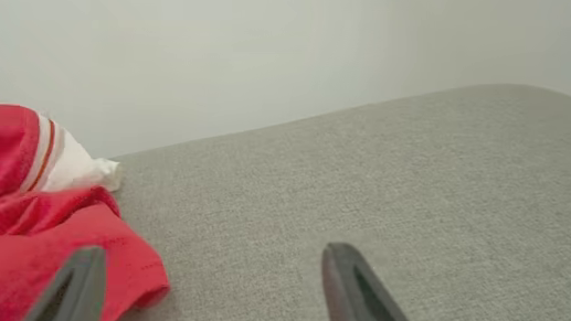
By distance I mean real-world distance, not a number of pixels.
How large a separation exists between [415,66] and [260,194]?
0.376 metres

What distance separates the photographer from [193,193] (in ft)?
1.198

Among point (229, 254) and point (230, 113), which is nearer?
point (229, 254)

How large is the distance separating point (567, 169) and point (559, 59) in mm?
390

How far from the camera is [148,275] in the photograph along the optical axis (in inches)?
9.31

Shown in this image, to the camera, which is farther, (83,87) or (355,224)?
(83,87)

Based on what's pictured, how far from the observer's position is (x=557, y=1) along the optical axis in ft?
2.199

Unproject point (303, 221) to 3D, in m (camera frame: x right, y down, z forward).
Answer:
(0.010, 0.036, 0.320)

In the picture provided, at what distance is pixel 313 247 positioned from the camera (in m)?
0.296

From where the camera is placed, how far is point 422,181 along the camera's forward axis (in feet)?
1.160

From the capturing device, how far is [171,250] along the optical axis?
30.4 cm

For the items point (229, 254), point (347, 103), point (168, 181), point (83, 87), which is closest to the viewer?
point (229, 254)

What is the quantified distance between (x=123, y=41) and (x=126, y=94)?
0.057 m

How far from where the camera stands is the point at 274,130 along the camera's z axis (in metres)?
0.478

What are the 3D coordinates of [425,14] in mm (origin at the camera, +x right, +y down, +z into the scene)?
(153, -159, 650)

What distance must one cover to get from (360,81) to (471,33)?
5.25 inches

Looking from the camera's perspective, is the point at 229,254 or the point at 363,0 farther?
the point at 363,0

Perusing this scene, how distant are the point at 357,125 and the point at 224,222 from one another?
7.01 inches

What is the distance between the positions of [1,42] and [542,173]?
0.526 meters

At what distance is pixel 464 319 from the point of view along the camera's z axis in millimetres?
242

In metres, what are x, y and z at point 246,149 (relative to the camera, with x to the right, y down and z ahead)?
(-0.031, -0.009, 0.439)

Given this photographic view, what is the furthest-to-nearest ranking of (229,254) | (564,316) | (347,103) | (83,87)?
(347,103), (83,87), (229,254), (564,316)

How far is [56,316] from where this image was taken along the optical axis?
8.5 cm
